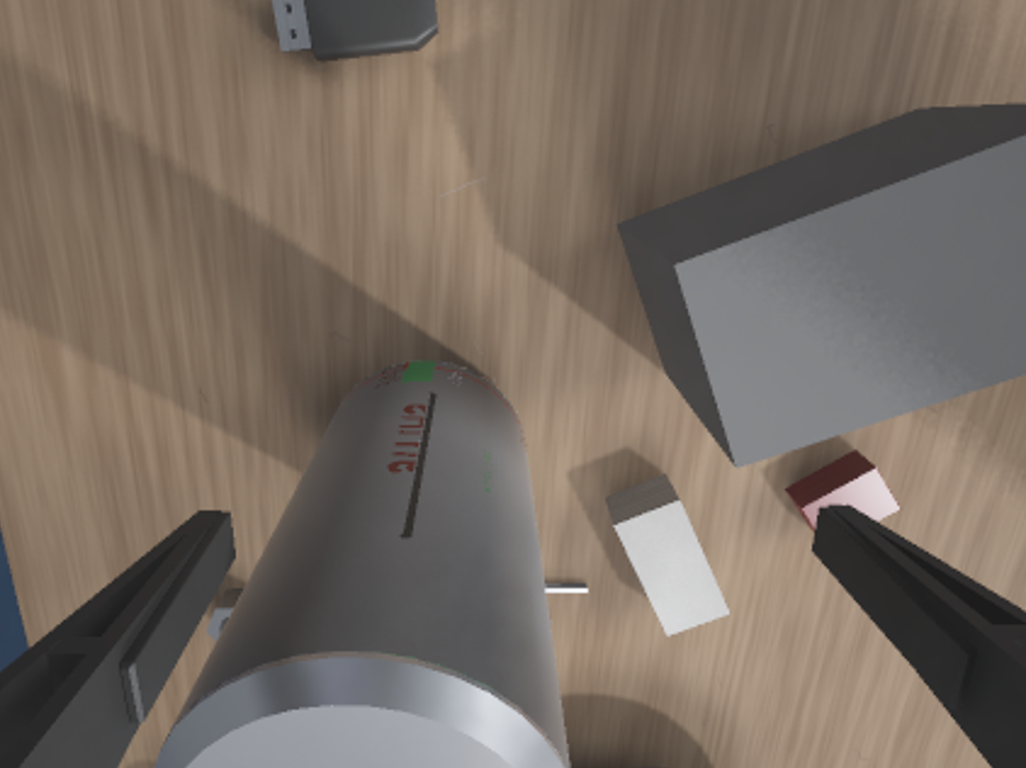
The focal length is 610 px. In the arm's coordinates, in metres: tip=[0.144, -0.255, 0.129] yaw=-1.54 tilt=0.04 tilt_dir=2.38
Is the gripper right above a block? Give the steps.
Block: at (893, 270)
Spot straight below the gripper: (504, 328)
Gap right in the image ~ 0.079 m
Gap up in the image ~ 0.033 m
Image right, in the arm's axes = (cos(yaw), sin(yaw)) = (cos(-1.54), sin(-1.54)) = (0.031, -1.000)
Image up, in the arm's axes = (-sin(yaw), cos(yaw)) = (1.000, 0.031)
Move = gap right * image right + gap up * image up = 0.079 * (0.031, -1.000) + 0.033 * (1.000, 0.031) = (0.035, -0.078) m
Goal = tip + move = (0.144, -0.255) + (0.035, -0.078) = (0.179, -0.333) m
Length of the move = sqrt(0.035**2 + (-0.078)**2) = 0.085 m
Lined up (within 0.02 m)? 0.085 >= 0.02, so no
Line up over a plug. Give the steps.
Plug: at (358, 13)
Spot straight below the gripper: (504, 328)
Gap right in the image ~ -0.040 m
Gap up in the image ~ 0.089 m
Image right, in the arm's axes = (cos(yaw), sin(yaw)) = (cos(-1.54), sin(-1.54)) = (0.031, -1.000)
Image up, in the arm's axes = (-sin(yaw), cos(yaw)) = (1.000, 0.031)
Move = gap right * image right + gap up * image up = -0.040 * (0.031, -1.000) + 0.089 * (1.000, 0.031) = (0.088, 0.043) m
Goal = tip + move = (0.144, -0.255) + (0.088, 0.043) = (0.232, -0.212) m
Length of the move = sqrt(0.088**2 + 0.043**2) = 0.098 m
Lined up before the move (within 0.02 m)? 0.098 >= 0.02, so no
